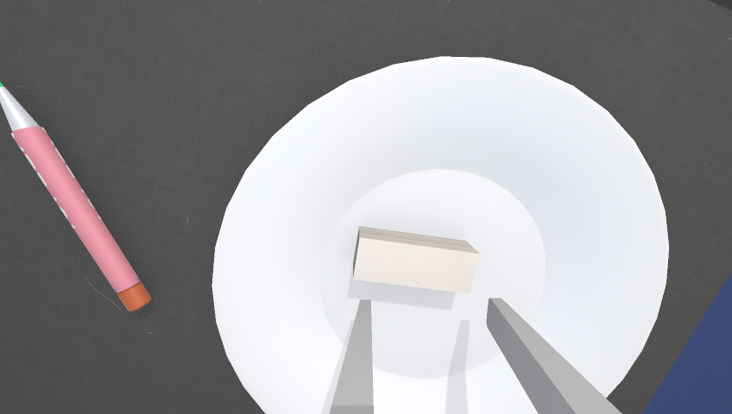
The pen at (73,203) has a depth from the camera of 5.1 inches.
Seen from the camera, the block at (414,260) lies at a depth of 5.1 inches.
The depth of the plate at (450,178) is 5.5 inches.
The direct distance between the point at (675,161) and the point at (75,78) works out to 10.9 inches.
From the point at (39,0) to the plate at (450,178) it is 7.3 inches.
